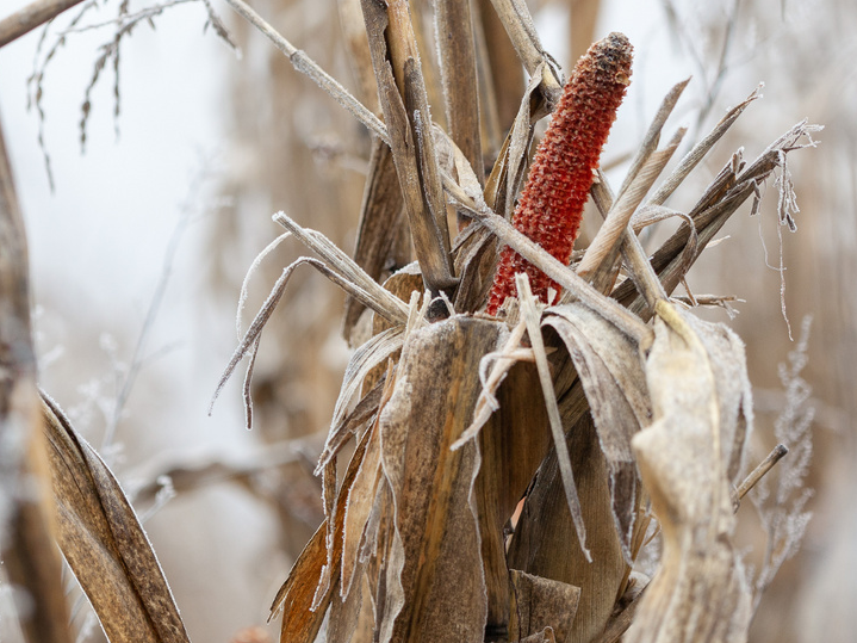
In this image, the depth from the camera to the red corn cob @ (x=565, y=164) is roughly 60.0 cm.
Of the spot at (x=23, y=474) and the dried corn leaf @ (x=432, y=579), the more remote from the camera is the dried corn leaf @ (x=432, y=579).
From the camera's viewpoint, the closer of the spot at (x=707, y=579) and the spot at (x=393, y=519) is the spot at (x=707, y=579).
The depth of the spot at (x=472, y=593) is 59.7 cm.
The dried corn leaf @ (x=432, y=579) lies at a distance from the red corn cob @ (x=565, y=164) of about 18.9 cm.
